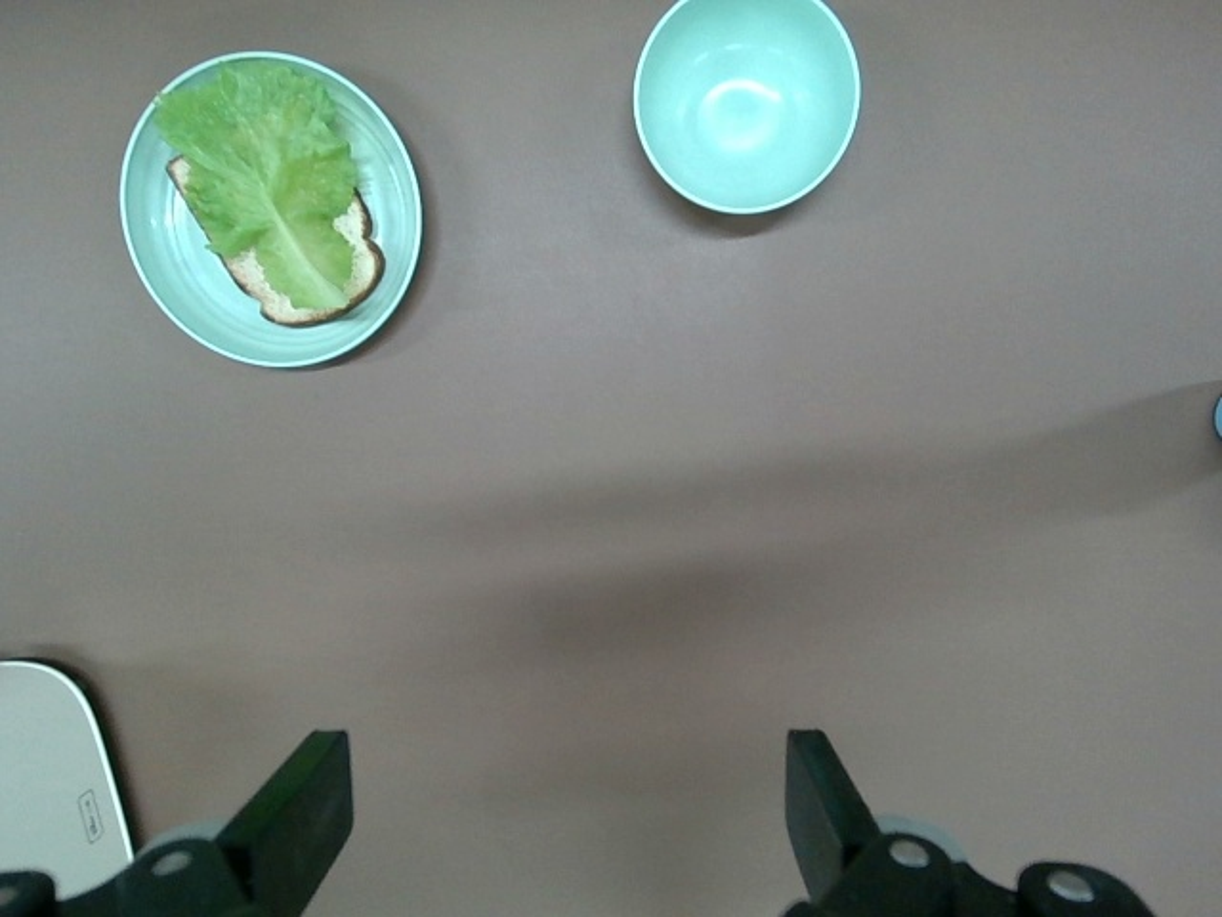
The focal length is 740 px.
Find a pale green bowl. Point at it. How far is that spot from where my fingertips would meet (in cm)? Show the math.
Where the fingertips would meet: at (570, 746), depth ≈ 16.4 cm
Pale green bowl: at (749, 85), depth ≈ 47.7 cm
Ahead = object depth − fingertip depth = 47.7 − 16.4 = 31.3 cm
Right of the fingertips ≈ 9.6 cm
Down from the fingertips ≈ -31.0 cm
Total distance = √(ahead² + right² + down²) = √(31.3² + 9.6² + (-31.0)²) = 45.1 cm
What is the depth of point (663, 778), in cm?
57.3
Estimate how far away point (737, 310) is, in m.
0.511
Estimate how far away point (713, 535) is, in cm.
53.9
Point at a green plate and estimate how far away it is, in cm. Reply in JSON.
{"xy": [188, 281], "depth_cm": 50.4}
